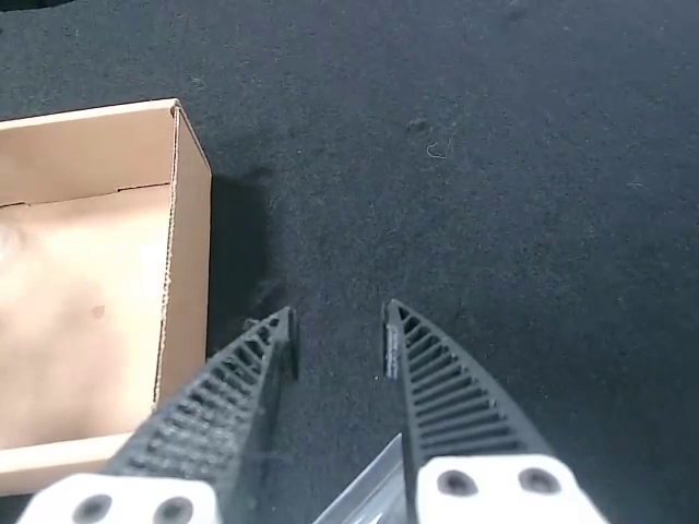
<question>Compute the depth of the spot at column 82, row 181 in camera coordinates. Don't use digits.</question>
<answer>twenty-five centimetres</answer>
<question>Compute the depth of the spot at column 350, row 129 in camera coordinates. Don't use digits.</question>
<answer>twenty-seven centimetres</answer>
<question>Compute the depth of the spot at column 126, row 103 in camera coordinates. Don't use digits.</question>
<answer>thirty centimetres</answer>
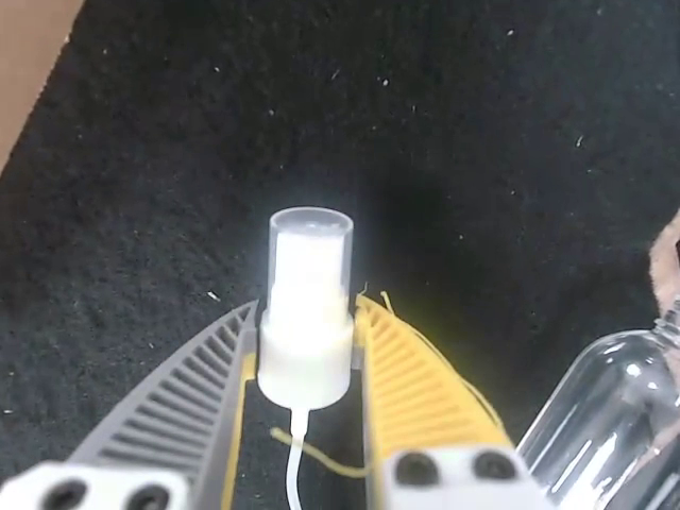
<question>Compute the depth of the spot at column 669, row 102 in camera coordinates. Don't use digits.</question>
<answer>fourteen centimetres</answer>
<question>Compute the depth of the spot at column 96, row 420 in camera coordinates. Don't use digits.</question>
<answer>sixteen centimetres</answer>
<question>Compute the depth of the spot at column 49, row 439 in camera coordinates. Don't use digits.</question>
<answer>sixteen centimetres</answer>
